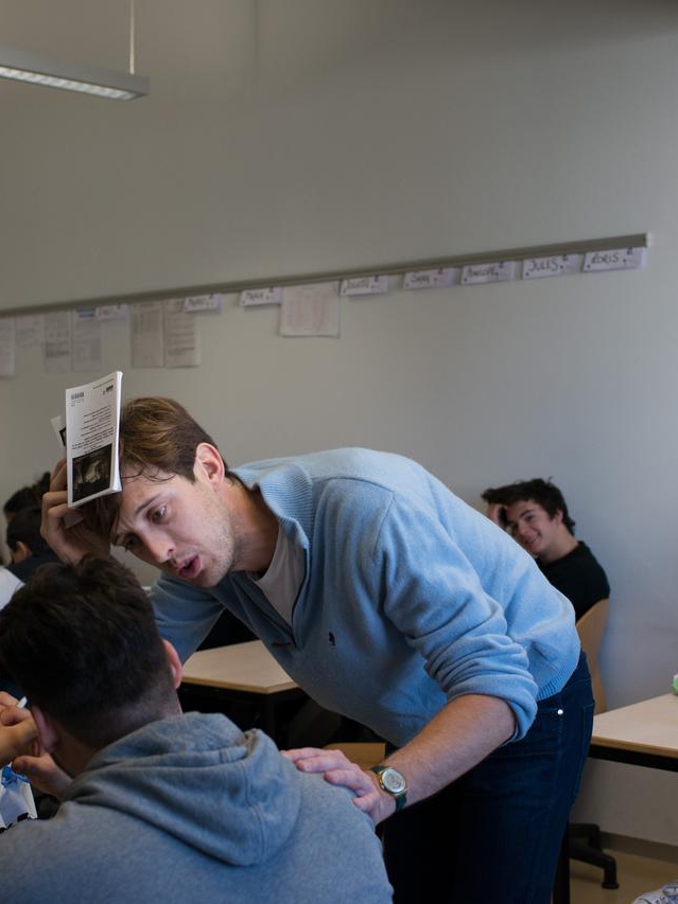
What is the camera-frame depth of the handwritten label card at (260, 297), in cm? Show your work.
Edges: (238, 299), (282, 295)
Physical size across the line of sight ~ 17.9 cm
Apparent size = sqrt((282 - 238)**2 + (299 - 295)**2) = 44 px
Focal length ~ 1260 px
Depth = focal length * physical size / apparent size = 1260 * 17.9 / 44 = 512.6 cm
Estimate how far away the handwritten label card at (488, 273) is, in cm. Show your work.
Edges: (460, 276), (517, 270)
Physical size across the line of sight ~ 20.4 cm
Apparent size = sqrt((517 - 460)**2 + (276 - 270)**2) = 57 px
Depth = focal length * physical size / apparent size = 1260 * 20.4 / 57 = 450.9 cm
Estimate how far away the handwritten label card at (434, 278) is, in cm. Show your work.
Edges: (402, 281), (458, 275)
Physical size across the line of sight ~ 20.8 cm
Apparent size = sqrt((458 - 402)**2 + (281 - 275)**2) = 56 px
Depth = focal length * physical size / apparent size = 1260 * 20.8 / 56 = 468.0 cm
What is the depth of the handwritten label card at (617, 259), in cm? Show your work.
Edges: (581, 263), (645, 258)
Physical size across the line of sight ~ 21.0 cm
Apparent size = sqrt((645 - 581)**2 + (263 - 258)**2) = 64 px
Depth = focal length * physical size / apparent size = 1260 * 21.0 / 64 = 413.4 cm
